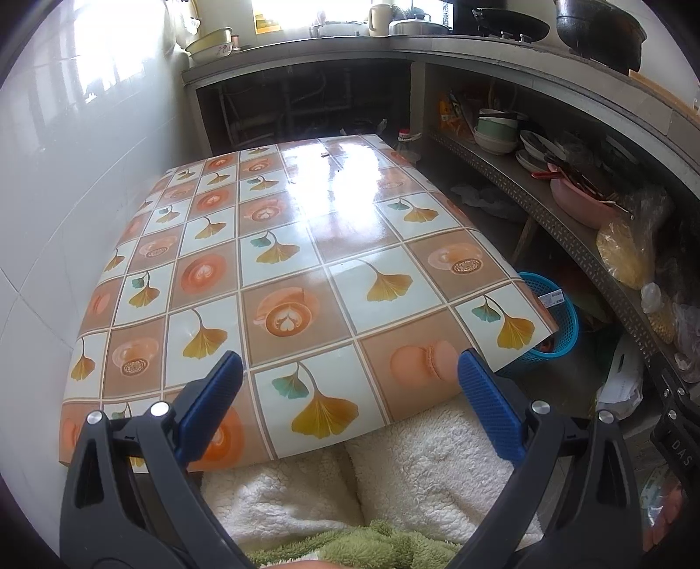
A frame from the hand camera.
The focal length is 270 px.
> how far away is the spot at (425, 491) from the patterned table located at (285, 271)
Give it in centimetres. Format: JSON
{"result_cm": 26.7}
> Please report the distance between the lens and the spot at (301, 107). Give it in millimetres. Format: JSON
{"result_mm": 1285}
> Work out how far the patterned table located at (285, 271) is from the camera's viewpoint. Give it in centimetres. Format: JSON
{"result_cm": 29.5}
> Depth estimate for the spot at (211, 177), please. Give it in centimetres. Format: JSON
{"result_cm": 50.4}
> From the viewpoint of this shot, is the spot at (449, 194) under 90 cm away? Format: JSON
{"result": false}
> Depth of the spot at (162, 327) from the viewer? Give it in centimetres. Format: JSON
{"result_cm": 24.6}
